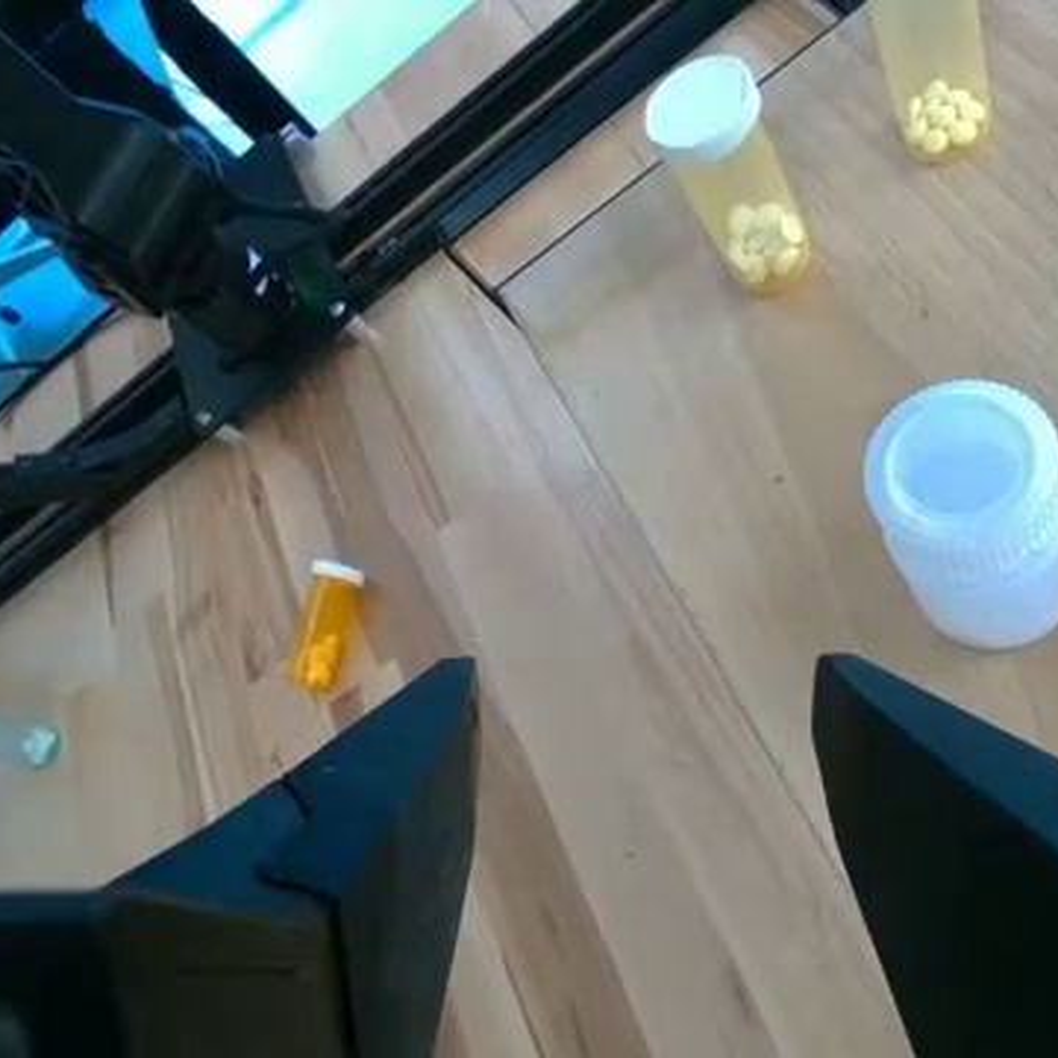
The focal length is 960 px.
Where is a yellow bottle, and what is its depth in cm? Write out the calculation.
Position in the image: (706, 130)
Edge pixels: (690, 197), (774, 155)
Apparent size = √((774 - 690)² + (197 - 155)²) = 94 px
True size ≈ 2.2 cm
Depth = focal length × true size / apparent size = 960 × 2.2 / 94 = 22.5 cm
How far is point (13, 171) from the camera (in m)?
0.445
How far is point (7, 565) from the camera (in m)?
0.630
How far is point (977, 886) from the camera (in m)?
0.072
